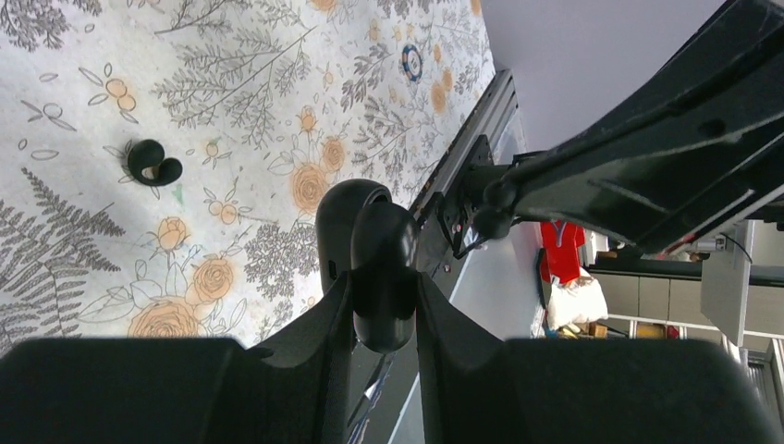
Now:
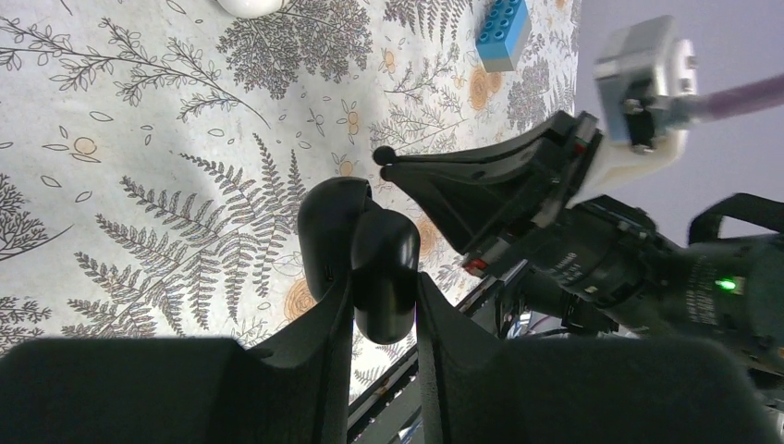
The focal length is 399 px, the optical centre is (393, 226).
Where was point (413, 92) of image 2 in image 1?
[208, 18]
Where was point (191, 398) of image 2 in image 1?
on the gripper
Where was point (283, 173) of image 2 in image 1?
[25, 205]
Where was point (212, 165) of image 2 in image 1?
out of view
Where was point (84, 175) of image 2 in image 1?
out of view
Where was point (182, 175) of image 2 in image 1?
out of view
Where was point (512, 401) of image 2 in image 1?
on the gripper
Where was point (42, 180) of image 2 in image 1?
out of view
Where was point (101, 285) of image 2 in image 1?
out of view
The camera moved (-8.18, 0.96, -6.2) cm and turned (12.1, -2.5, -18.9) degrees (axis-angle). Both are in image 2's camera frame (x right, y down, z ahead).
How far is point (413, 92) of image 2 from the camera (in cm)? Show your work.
Same point in image 1: (208, 18)
Lens distortion: small
With the camera's turn undone = (208, 18) rotated by (-12.1, 2.5, 18.9) degrees = (300, 77)
Parallax in x = 300 - 413 = -113 px
Pixels from centre = 300 - 393 = -93 px
Depth = (focal length × move right - pixels from centre × move ahead) / parallax = (399 × (-8.18) - (-93) × (-6.2)) / (-113) = (-3263.82 - 576.6) / (-113) = -3840.42 / (-113) = 34.0 cm
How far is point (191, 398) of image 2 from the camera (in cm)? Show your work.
Same point in image 1: it moves with the camera, so can't triangulate
Depth by eye ≈ 3.2 cm
